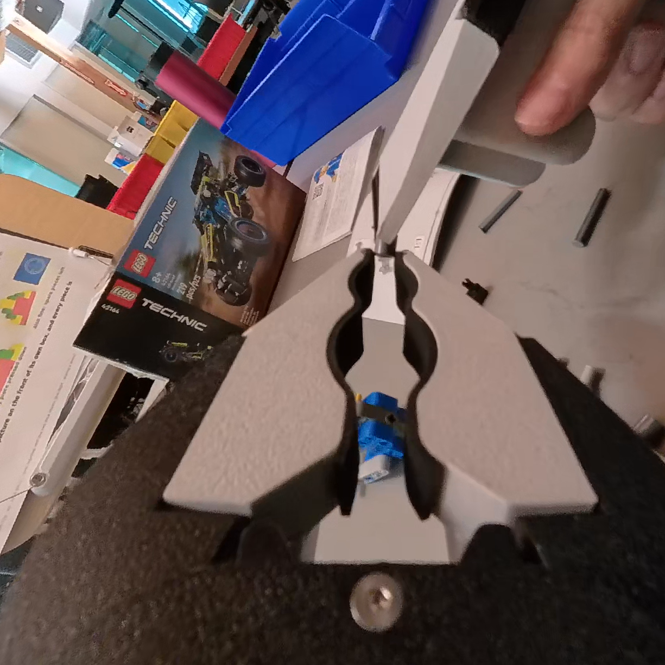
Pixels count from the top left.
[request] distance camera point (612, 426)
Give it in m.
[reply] around 0.072 metres
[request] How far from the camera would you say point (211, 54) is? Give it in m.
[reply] around 1.999 metres
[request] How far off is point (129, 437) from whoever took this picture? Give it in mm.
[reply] around 80 millimetres
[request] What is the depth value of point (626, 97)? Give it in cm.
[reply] around 14.0 centimetres
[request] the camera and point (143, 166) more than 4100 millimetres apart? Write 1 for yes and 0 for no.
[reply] 0
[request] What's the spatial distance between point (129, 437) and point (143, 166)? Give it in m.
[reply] around 1.973 metres
